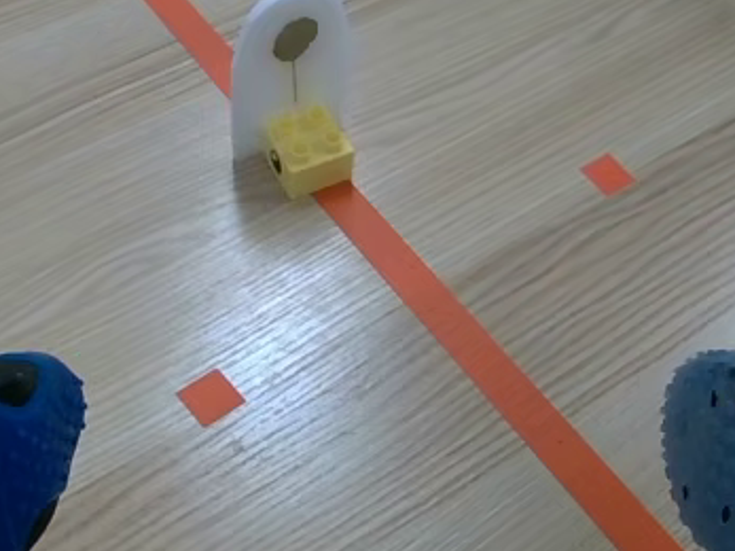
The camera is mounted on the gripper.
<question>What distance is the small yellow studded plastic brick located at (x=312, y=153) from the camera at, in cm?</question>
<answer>37.4 centimeters</answer>
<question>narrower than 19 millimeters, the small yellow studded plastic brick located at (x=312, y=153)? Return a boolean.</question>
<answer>False</answer>
